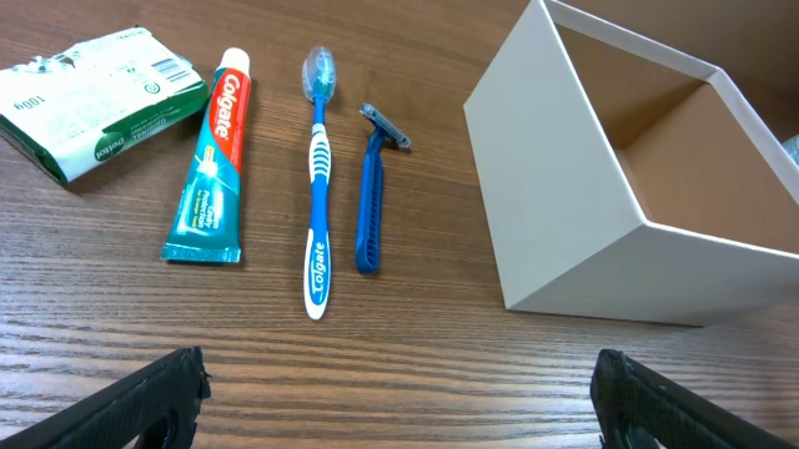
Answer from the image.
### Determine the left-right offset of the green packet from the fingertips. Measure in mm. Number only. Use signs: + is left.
146

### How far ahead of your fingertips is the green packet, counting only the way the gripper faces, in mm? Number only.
125

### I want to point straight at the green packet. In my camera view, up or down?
up

